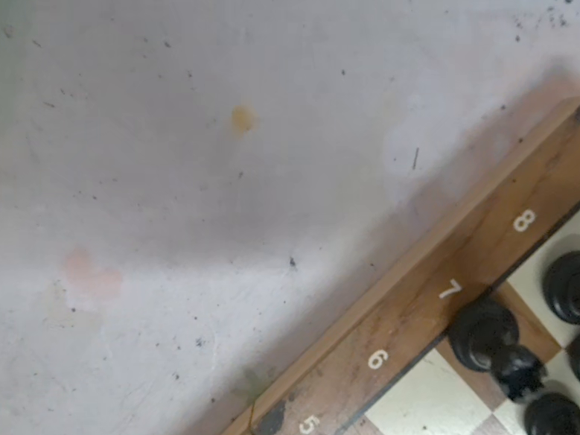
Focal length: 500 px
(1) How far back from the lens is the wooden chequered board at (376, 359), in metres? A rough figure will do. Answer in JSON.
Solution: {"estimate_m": 0.13}
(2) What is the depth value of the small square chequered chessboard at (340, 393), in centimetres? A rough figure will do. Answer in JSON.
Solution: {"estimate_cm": 13}
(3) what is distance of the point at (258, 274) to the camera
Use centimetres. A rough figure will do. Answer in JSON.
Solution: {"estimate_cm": 14}
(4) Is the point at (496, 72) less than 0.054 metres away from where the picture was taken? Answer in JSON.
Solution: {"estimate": false}
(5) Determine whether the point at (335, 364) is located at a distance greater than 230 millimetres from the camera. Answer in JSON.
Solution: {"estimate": false}
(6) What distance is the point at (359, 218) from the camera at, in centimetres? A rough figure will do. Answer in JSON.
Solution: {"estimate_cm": 14}
